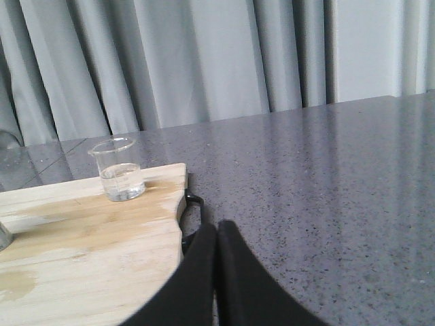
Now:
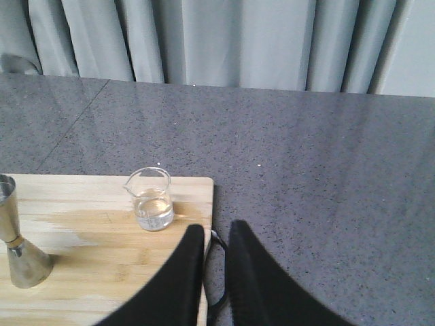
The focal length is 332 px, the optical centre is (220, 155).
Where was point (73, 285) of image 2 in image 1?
[33, 247]
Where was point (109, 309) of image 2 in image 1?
[71, 255]
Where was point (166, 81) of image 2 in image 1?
[141, 129]
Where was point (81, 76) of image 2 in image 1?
[61, 140]
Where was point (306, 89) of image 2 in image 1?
[271, 111]
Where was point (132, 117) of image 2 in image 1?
hidden
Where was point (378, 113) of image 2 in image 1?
[338, 111]
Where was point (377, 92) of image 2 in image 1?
[335, 101]
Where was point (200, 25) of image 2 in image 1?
[164, 70]
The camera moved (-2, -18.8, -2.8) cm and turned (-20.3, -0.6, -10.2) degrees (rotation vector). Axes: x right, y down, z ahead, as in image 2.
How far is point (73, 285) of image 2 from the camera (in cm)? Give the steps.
In image 1: (33, 247)
Lens distortion: small
With the camera's turn undone = (33, 247) rotated by (20.3, 0.6, 10.2) degrees = (38, 94)
Shift in y = 94 - 285 = -191 px
Pixels from centre = 94 - 155 = -61 px
Depth = (focal length * move down - pixels from centre * move ahead) / shift = (332 * (-18.8) - (-61) * (-2.8)) / (-191) = (-6241.6 - 170.8) / (-191) = -6412.4 / (-191) = 33.6 cm
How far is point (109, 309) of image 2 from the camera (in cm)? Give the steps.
In image 1: (71, 255)
Lens distortion: small
With the camera's turn undone = (71, 255) rotated by (20.3, 0.6, 10.2) degrees = (75, 108)
Shift in y = 108 - 309 = -201 px
Pixels from centre = 108 - 155 = -47 px
Depth = (focal length * move down - pixels from centre * move ahead) / shift = (332 * (-18.8) - (-47) * (-2.8)) / (-201) = (-6241.6 - 131.6) / (-201) = -6373.2 / (-201) = 31.7 cm
